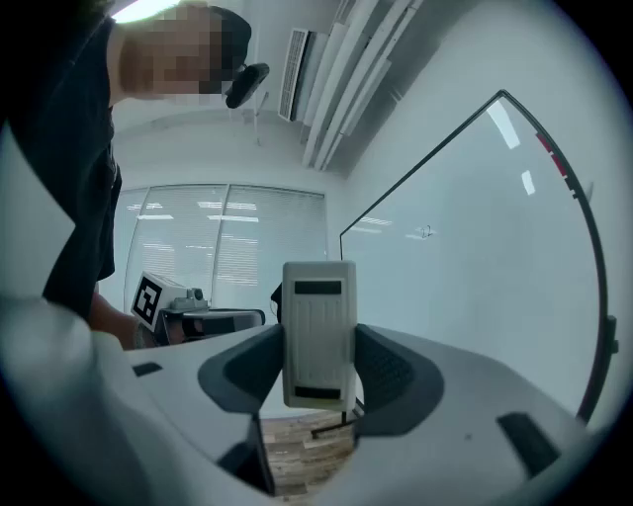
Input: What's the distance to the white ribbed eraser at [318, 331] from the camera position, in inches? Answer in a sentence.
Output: The distance from the camera to the white ribbed eraser at [318, 331] comes out to 3.6 inches.
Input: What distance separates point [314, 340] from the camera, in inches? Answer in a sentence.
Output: Point [314, 340] is at a depth of 3.6 inches.
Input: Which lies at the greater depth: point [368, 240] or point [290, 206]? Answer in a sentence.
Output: Between point [368, 240] and point [290, 206], the one lying at greater depth is point [290, 206].
